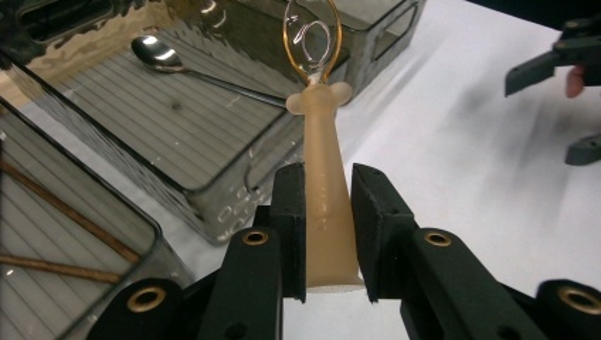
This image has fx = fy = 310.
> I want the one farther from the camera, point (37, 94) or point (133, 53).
point (133, 53)
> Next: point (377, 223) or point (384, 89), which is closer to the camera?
point (377, 223)
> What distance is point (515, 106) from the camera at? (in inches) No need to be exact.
12 inches
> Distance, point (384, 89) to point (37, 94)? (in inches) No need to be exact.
12 inches
